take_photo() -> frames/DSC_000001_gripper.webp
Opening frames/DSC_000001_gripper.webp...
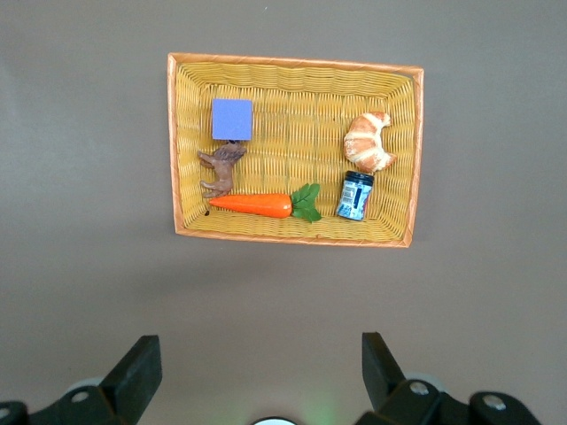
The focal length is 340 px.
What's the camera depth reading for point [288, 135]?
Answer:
0.589 meters
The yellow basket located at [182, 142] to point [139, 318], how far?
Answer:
0.343 meters
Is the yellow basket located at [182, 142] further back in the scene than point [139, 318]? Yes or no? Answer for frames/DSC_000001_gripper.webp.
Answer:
no
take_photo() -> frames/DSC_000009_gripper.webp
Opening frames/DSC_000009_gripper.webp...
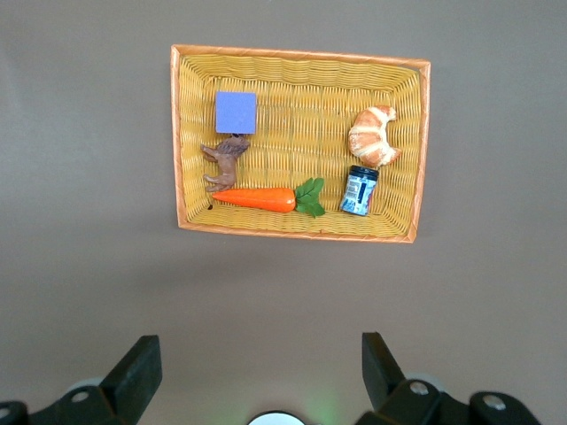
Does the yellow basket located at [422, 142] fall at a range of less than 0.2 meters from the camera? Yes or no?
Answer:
no
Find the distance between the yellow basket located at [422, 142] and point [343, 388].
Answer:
0.483 meters
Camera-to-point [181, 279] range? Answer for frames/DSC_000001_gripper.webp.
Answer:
0.630 meters
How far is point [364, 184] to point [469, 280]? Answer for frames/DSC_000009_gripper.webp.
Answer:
0.281 meters
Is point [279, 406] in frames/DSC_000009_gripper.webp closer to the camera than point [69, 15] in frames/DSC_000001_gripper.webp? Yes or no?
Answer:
no
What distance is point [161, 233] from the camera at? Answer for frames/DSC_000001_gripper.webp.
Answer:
0.617 meters
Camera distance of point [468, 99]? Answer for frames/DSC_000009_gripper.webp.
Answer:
0.576 meters
